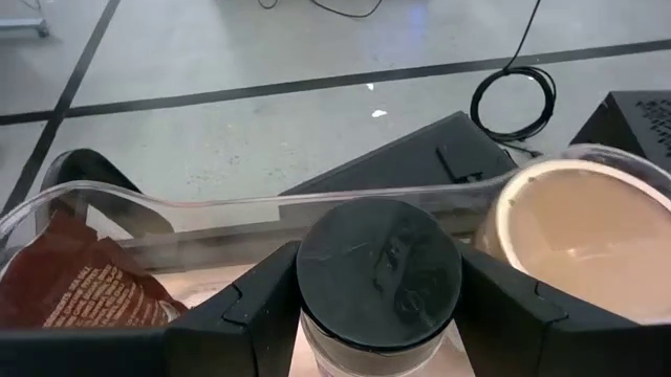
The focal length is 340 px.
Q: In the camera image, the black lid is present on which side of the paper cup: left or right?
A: left
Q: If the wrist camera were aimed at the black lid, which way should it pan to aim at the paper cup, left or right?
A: right
